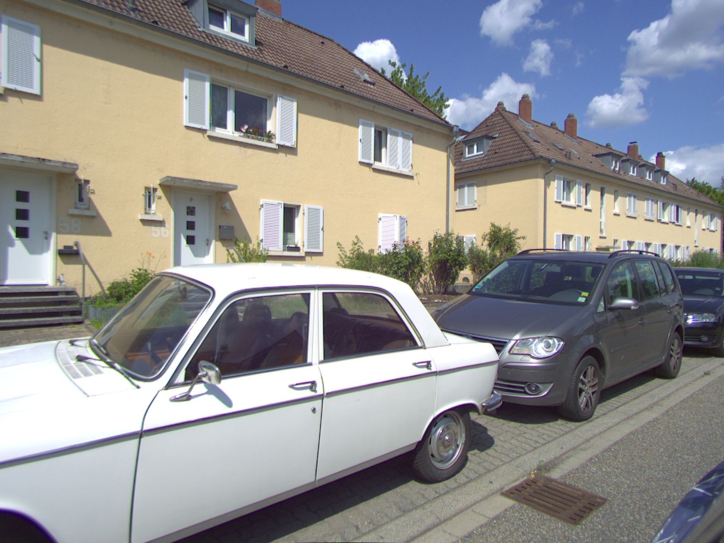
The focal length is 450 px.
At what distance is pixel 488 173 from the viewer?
2467 cm

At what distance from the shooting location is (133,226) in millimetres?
9946

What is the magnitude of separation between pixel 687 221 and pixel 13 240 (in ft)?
133

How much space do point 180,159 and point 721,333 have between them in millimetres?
11221

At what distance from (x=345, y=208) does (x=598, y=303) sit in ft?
33.0

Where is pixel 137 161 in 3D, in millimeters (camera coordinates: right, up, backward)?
(-5104, 2395, -9989)

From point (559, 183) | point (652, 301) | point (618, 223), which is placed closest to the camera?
point (652, 301)

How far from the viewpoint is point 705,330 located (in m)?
7.46

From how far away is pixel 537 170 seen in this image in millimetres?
22459

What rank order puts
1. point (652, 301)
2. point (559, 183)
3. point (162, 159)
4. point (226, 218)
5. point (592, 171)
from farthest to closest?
point (592, 171)
point (559, 183)
point (226, 218)
point (162, 159)
point (652, 301)

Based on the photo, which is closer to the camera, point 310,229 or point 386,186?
point 310,229

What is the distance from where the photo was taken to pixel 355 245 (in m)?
14.3

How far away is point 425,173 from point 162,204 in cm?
946

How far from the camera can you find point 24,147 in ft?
28.1

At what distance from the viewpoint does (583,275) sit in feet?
24.6

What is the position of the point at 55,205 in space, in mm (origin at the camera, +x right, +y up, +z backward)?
(-6266, 1302, -8949)

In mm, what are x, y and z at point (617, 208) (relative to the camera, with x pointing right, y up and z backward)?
(15481, 3669, -27752)

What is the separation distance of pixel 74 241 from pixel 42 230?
617 mm

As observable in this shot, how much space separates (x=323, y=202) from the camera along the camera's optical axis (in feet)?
44.1

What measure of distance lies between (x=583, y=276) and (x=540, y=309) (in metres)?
3.53

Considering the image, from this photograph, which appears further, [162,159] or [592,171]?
[592,171]

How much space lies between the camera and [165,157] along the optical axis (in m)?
10.4

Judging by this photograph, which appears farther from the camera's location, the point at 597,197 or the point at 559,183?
the point at 597,197
